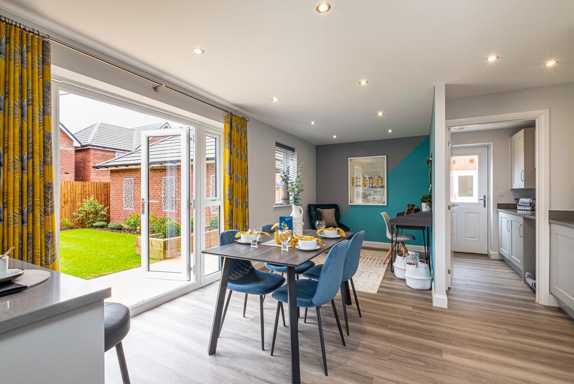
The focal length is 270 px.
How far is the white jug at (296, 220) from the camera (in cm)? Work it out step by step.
Edges: (296, 205), (297, 235)
True span ≈ 30.3 cm
Apparent span = sqrt((297 - 296)^2 + (235 - 205)^2) = 30 px
Depth = focal length * true span / apparent span = 270 * 30.3 / 30 = 272.7 cm
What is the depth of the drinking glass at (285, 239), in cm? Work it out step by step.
Edges: (285, 225), (285, 250)
True span ≈ 20.6 cm
Apparent span = 250 - 225 = 25 px
Depth = focal length * true span / apparent span = 270 * 20.6 / 25 = 222.5 cm
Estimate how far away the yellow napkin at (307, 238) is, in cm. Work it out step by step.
Edges: (290, 241), (323, 242)
True span ≈ 28.8 cm
Apparent span = sqrt((323 - 290)^2 + (242 - 241)^2) = 33 px
Depth = focal length * true span / apparent span = 270 * 28.8 / 33 = 235.6 cm
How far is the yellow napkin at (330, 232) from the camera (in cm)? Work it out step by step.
Edges: (315, 233), (345, 233)
True span ≈ 30.8 cm
Apparent span = 345 - 315 = 30 px
Depth = focal length * true span / apparent span = 270 * 30.8 / 30 = 277.2 cm
